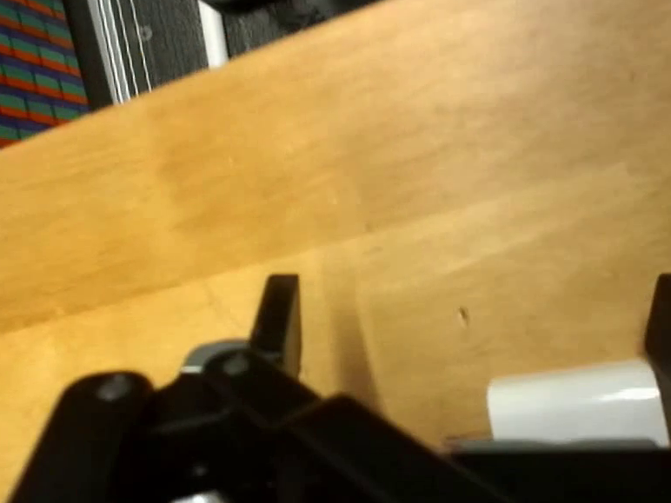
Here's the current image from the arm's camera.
depth of point column 214, row 285
Options: 0.378m | 0.221m | 0.129m
0.221m

What's the distance to point column 379, row 251 from the camera position?
Options: 0.091m | 0.200m | 0.041m
0.200m

Tell me the distance from the viewpoint to point column 260, row 270.
Options: 0.795m | 0.215m | 0.413m | 1.531m
0.215m

Depth ordering question: point column 642, row 413 in front of point column 616, row 200 relative to the camera?
Options: No | Yes
Yes

Judge whether point column 270, row 278 lies more than 0.11m away from the camera.
Options: No | Yes
Yes

